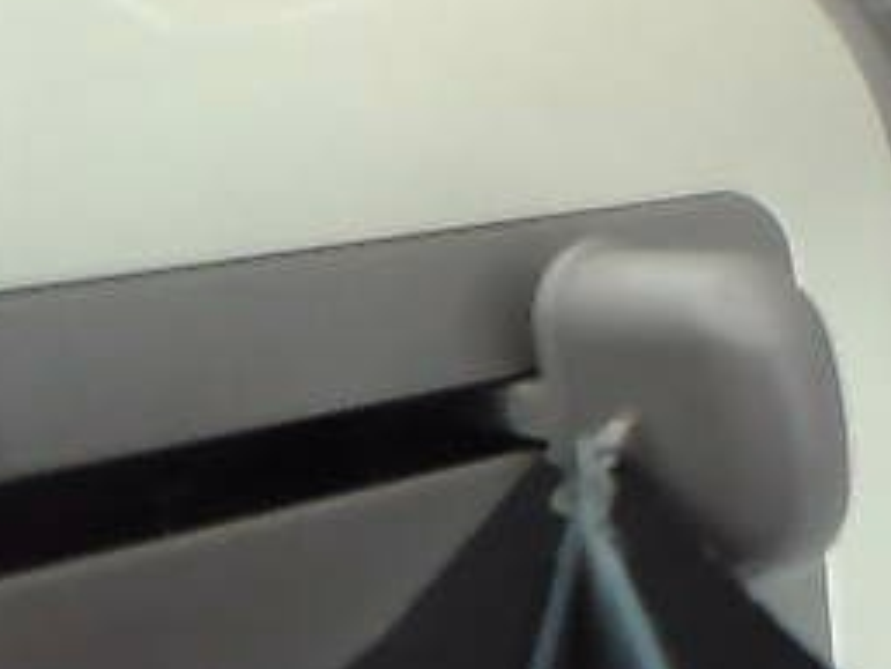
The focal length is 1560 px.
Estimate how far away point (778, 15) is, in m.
0.18
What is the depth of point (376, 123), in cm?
14.8
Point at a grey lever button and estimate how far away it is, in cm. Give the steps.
Position in the image: (681, 383)
Edge pixels: (535, 405), (840, 405)
Span in the image = 840 − 535 = 305 px
Physical span ≈ 2.8 cm
Distance = focal length × physical span ÷ span in the image = 1560 × 2.8 ÷ 305 = 14.3 cm
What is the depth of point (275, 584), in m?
0.13
